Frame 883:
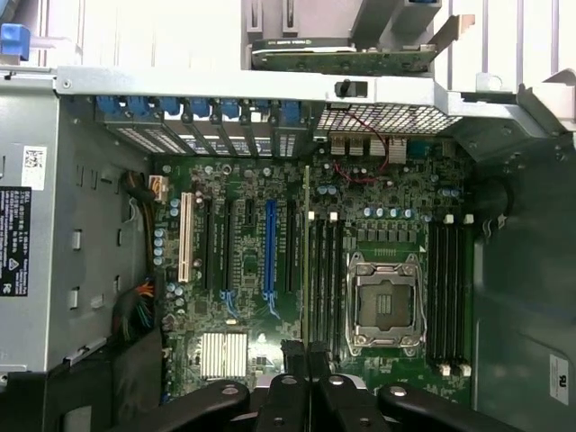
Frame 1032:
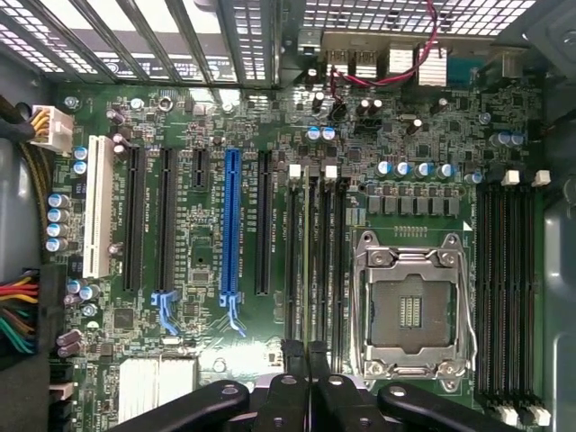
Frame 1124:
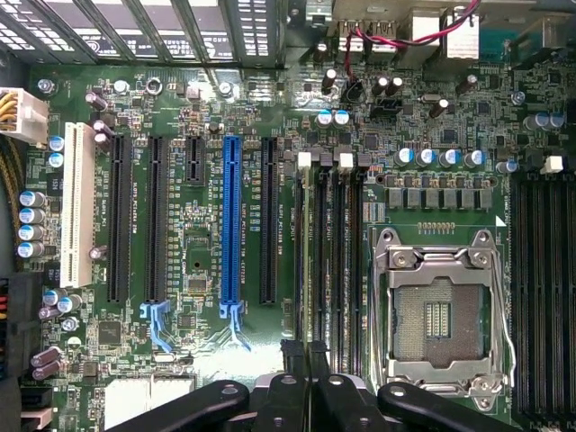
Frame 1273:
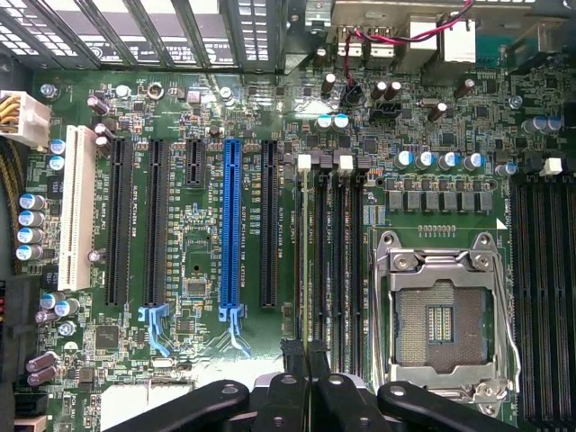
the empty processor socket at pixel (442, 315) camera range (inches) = 7.8
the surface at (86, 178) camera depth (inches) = 7.5
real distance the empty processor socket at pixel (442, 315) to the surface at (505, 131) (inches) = 4.6
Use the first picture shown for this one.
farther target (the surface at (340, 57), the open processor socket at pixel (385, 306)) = open processor socket at pixel (385, 306)
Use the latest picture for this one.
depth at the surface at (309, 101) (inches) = 8.2
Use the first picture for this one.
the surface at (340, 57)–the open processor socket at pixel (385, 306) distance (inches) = 9.3
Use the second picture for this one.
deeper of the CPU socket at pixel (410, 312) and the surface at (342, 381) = CPU socket at pixel (410, 312)
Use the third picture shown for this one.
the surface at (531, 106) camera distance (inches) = 8.2
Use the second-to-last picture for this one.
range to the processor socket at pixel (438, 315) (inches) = 7.8
